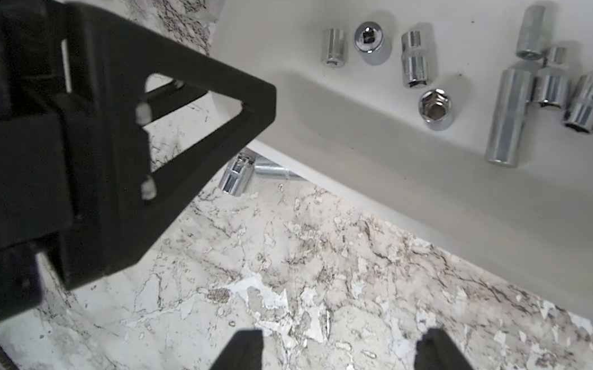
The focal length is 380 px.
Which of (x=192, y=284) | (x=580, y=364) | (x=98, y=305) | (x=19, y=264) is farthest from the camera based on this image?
(x=98, y=305)

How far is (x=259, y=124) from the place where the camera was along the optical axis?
0.465 ft

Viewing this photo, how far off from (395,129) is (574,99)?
0.093 metres

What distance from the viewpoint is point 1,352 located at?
0.366 m

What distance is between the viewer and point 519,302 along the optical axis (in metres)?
0.197

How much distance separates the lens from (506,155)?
187mm

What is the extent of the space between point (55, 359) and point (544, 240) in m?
0.366

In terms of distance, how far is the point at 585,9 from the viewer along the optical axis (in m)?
0.180

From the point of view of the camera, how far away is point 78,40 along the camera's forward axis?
94 millimetres

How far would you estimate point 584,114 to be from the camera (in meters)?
0.173

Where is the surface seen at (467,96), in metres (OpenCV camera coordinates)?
(0.099, -0.048, 0.206)

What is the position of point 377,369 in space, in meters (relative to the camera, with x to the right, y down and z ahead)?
(0.048, 0.098, 0.228)

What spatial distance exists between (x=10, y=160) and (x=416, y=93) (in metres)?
0.193

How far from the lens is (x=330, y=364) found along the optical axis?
240 mm

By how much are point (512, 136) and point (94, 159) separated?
18.6 centimetres

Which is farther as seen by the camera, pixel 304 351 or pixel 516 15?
pixel 304 351

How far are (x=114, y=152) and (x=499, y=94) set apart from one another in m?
0.187

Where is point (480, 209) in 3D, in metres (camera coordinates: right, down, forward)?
(0.101, 0.012, 0.202)

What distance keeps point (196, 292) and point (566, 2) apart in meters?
0.286

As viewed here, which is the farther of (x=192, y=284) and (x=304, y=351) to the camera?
(x=192, y=284)

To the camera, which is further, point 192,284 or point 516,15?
point 192,284

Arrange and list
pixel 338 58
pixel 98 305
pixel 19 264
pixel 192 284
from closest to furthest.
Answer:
pixel 19 264 < pixel 338 58 < pixel 192 284 < pixel 98 305

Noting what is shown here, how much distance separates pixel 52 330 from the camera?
1.122ft
